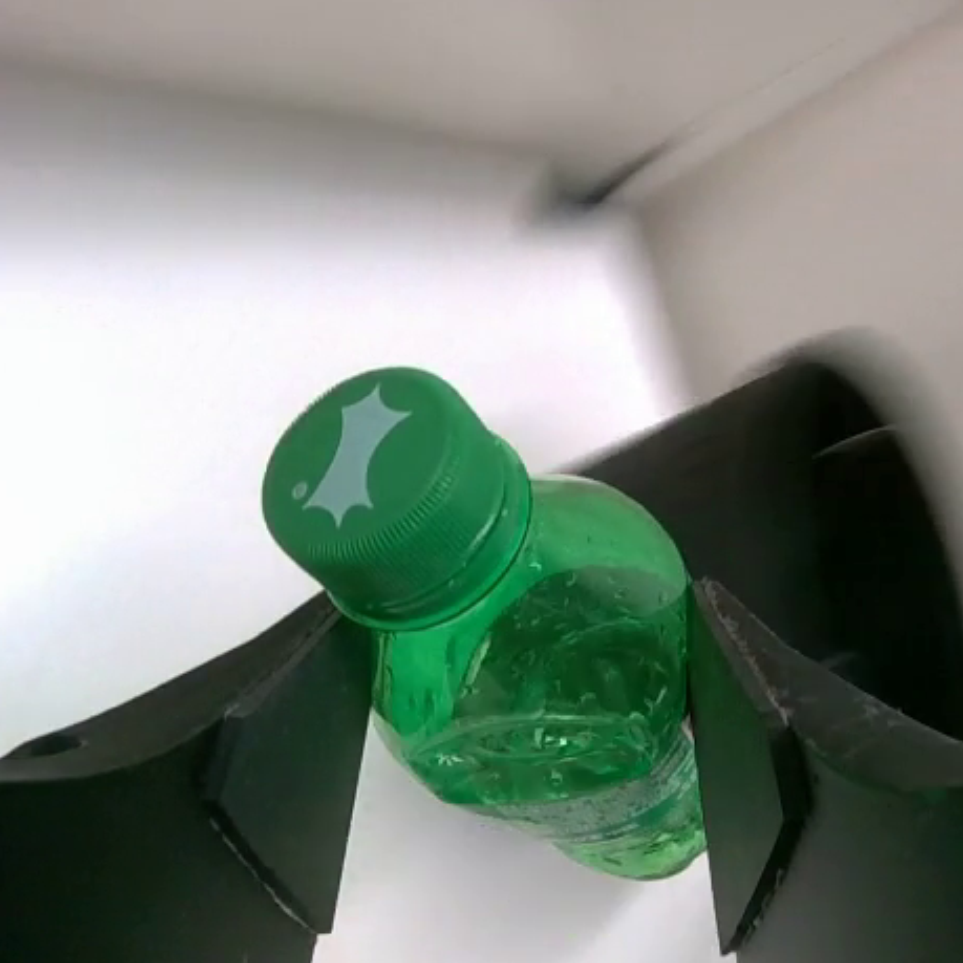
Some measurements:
(1) Looking at the picture, what's the actual width of the green cap at [397, 498] in inches?
Solution: Roughly 1.3in.
